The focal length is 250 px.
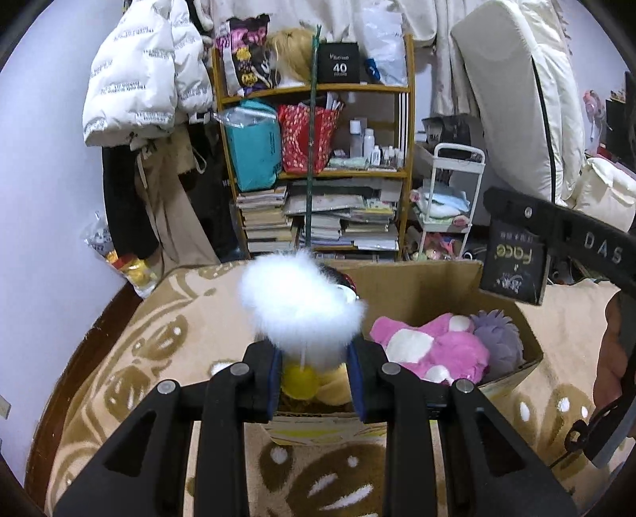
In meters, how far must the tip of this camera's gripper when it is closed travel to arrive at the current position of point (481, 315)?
0.150

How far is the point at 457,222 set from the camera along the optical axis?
0.733 meters

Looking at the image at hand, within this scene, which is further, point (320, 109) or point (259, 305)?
point (320, 109)

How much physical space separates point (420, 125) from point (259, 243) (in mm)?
886

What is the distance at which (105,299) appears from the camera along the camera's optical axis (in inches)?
32.29

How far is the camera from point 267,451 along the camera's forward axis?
182 mm

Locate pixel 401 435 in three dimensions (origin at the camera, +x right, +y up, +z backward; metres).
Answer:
(0.022, -0.045, -0.048)

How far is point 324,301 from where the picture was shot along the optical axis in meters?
0.097

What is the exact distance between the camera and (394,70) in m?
0.622

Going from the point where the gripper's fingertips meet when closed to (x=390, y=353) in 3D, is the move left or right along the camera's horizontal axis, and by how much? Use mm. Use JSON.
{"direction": "right", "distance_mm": 62}

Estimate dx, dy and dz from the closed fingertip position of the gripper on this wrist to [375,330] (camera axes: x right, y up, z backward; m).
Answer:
(0.057, -0.030, -0.085)

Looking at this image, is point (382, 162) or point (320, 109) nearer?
point (320, 109)

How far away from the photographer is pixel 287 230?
996 millimetres

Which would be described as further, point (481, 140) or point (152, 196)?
point (481, 140)

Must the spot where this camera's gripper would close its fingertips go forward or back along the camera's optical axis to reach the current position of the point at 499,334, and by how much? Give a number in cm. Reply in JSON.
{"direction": "forward", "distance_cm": 2.1}

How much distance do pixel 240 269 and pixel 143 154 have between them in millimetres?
640

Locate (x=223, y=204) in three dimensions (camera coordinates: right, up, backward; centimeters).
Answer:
(-39.9, 24.0, -100.5)

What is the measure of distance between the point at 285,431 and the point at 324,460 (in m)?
0.079

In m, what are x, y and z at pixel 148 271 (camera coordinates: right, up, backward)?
(-0.700, -0.052, -0.861)

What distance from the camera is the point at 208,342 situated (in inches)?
11.79

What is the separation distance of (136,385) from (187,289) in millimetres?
210

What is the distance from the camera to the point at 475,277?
25.1cm

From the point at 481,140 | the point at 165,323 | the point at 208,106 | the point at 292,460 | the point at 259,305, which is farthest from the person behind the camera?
the point at 481,140

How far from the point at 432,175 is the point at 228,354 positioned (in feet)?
2.412

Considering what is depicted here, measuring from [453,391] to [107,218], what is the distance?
1052mm

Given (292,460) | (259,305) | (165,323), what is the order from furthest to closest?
(165,323)
(292,460)
(259,305)

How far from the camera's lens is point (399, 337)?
186 millimetres
